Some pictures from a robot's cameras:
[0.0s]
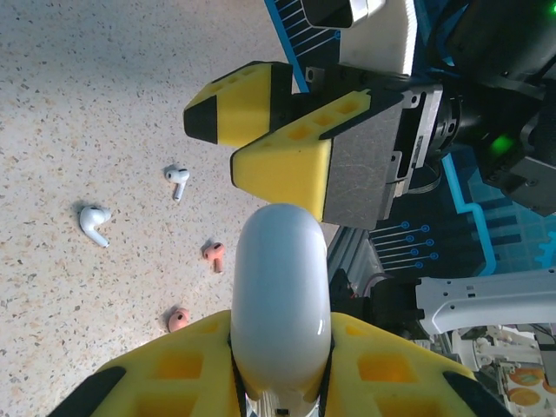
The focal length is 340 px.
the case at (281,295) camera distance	64 millimetres.
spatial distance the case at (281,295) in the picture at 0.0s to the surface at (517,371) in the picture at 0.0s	4708 millimetres.
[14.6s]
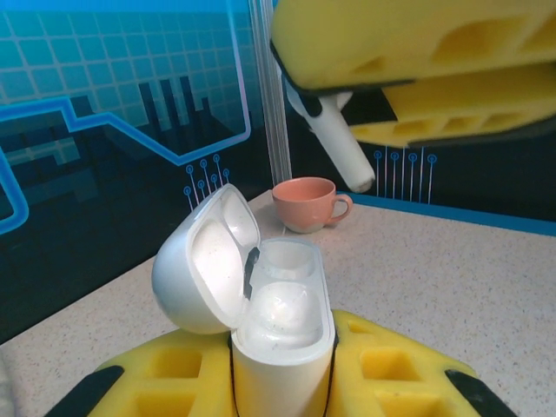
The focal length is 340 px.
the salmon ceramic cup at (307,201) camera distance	575 millimetres.
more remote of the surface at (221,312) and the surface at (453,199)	The surface at (453,199).
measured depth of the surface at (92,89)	510 millimetres.
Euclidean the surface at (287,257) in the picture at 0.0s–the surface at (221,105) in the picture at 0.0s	148 millimetres.
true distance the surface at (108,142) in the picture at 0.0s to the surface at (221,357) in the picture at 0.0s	270 millimetres.
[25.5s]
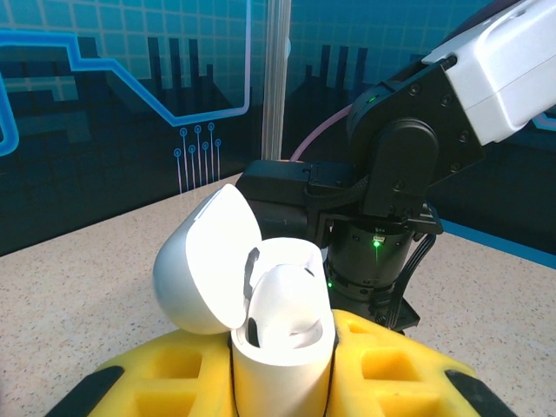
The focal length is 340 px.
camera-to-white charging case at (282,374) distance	61 millimetres.
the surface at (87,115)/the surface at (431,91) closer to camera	The surface at (431,91).
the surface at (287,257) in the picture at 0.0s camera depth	69 millimetres.
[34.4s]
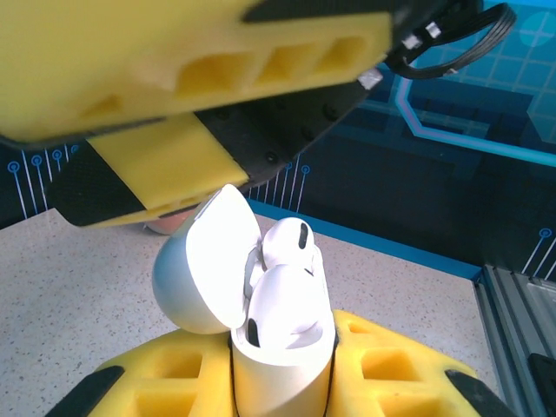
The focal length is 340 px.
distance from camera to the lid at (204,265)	62 millimetres.
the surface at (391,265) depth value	571 millimetres.
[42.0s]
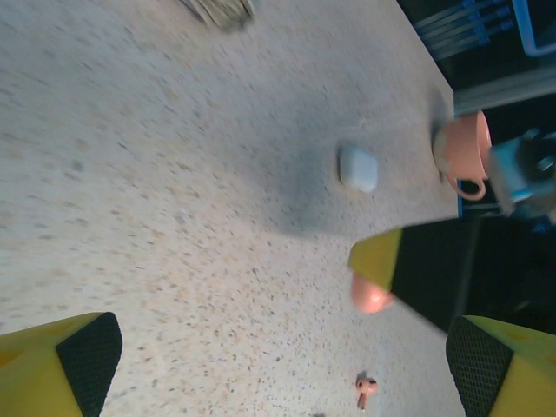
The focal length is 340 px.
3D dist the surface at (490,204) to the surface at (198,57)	722 millimetres.
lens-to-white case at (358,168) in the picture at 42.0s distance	348 millimetres.
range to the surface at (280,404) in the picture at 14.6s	63 millimetres.
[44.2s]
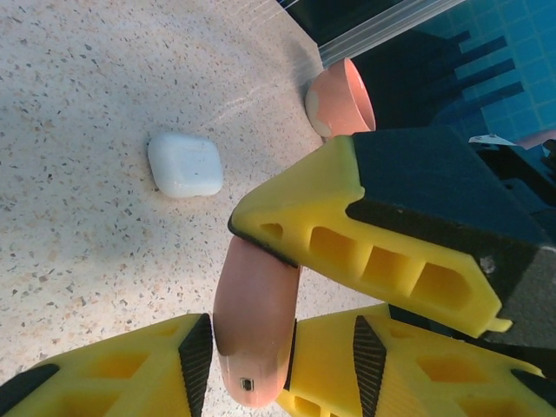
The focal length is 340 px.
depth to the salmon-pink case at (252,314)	83 millimetres.
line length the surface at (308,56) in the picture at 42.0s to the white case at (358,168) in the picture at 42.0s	122 millimetres.
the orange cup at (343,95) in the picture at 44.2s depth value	457 millimetres.
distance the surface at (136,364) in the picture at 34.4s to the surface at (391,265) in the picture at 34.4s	558 millimetres.
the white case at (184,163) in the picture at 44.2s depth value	221 millimetres.
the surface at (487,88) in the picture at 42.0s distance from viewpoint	746 millimetres.
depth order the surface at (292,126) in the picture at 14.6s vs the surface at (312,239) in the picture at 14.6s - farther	The surface at (292,126) in the picture at 14.6s.
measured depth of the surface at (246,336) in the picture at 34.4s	66 millimetres.
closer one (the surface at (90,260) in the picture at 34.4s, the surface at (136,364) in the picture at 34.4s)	The surface at (136,364) in the picture at 34.4s.
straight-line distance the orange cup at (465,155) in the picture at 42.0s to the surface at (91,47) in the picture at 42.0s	556 millimetres.
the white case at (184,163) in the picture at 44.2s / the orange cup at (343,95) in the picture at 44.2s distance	305 millimetres.
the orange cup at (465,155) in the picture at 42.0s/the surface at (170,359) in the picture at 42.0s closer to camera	The surface at (170,359) in the picture at 42.0s.
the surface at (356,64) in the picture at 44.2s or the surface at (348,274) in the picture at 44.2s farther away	The surface at (356,64) in the picture at 44.2s.
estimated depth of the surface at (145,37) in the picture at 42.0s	203 millimetres.
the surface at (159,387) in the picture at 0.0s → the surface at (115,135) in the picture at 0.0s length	281 millimetres.
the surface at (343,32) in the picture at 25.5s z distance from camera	699 millimetres.
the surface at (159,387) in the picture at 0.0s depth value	57 millimetres.
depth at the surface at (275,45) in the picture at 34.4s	48 millimetres.
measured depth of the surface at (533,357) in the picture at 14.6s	338 millimetres.
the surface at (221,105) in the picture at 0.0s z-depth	195 millimetres.
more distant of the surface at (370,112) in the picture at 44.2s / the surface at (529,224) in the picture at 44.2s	The surface at (370,112) in the picture at 44.2s.
